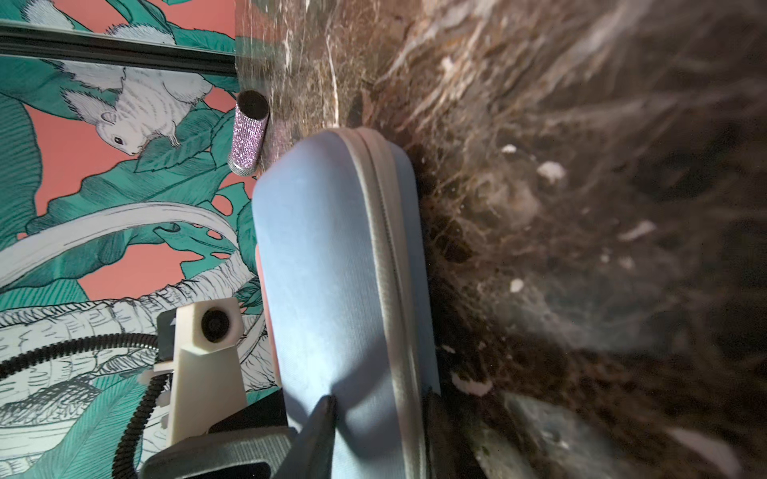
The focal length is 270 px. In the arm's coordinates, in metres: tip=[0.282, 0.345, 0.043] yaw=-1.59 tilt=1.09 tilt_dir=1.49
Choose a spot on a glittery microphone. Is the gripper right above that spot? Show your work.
Glittery microphone: pixel (251, 110)
Going straight down, the gripper lands at: (448, 366)
Error right in the image ≈ -0.331 m
Error up in the image ≈ 0.095 m
Image right, in the arm's axes = (cos(yaw), sin(yaw)) = (cos(-1.59), sin(-1.59)) = (-0.019, -1.000)
Image up, in the arm's axes = (-sin(yaw), cos(yaw)) = (1.000, -0.019)
Move = error right * image right + error up * image up = -0.331 * (-0.019, -1.000) + 0.095 * (1.000, -0.019) = (0.101, 0.329) m
Target = tip + move = (0.282, 0.345) + (0.101, 0.329) = (0.383, 0.674) m
Length of the move = sqrt(0.101^2 + 0.329^2) = 0.344 m
Lined up (within 0.02 m)? 0.344 >= 0.02, so no
